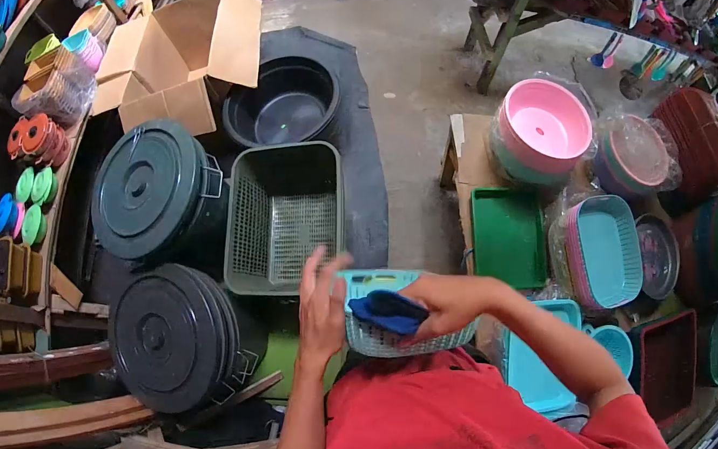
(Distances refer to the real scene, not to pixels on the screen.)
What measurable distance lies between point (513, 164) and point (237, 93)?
1.212 meters

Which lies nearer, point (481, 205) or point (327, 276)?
point (327, 276)

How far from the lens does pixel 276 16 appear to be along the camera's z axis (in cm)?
209.3

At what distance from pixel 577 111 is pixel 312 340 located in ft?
3.207

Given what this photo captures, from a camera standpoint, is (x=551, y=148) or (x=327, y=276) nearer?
(x=327, y=276)

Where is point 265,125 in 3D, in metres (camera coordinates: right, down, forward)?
(-0.467, -0.488, 1.563)

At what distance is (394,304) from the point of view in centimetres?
39.5

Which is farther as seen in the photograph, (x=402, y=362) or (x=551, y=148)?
(x=551, y=148)

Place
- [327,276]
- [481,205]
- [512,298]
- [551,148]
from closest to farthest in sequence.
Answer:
[512,298] < [327,276] < [551,148] < [481,205]

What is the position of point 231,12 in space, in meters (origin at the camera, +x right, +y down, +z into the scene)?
(-0.665, -1.087, 1.372)

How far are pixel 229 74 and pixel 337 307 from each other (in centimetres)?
126.4

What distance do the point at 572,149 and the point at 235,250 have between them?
1241mm

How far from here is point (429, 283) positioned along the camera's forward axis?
40.0 centimetres

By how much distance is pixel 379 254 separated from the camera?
5.023ft

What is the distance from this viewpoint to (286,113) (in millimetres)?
1595

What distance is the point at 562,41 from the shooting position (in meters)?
2.147

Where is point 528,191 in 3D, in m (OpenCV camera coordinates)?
(0.594, -0.116, 1.058)

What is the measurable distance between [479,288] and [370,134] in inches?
59.00

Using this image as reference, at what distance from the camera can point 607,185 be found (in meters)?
0.861

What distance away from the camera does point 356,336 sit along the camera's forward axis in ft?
1.464

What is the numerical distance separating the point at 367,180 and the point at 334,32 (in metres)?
1.105

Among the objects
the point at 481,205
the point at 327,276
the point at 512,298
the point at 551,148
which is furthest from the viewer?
the point at 481,205

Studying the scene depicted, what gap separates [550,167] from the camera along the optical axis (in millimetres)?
895
